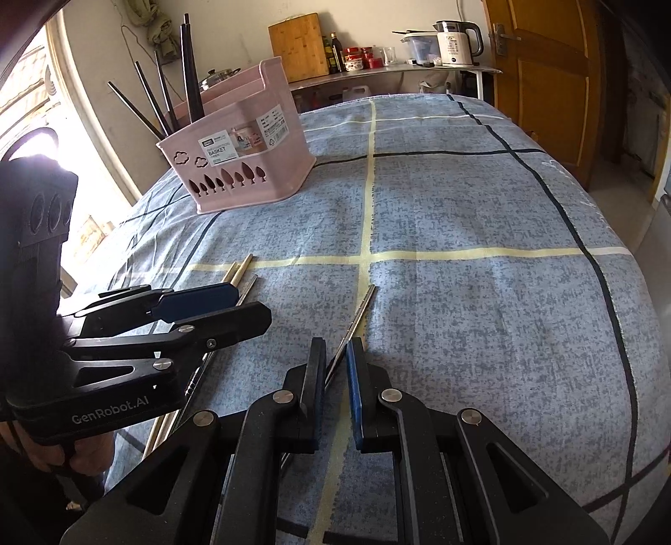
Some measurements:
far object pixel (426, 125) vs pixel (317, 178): pixel (426, 125)
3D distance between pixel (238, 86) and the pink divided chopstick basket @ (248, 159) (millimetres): 118
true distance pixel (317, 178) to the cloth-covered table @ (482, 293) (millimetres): 193
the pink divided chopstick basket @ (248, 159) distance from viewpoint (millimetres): 215
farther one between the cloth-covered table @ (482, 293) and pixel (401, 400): cloth-covered table @ (482, 293)
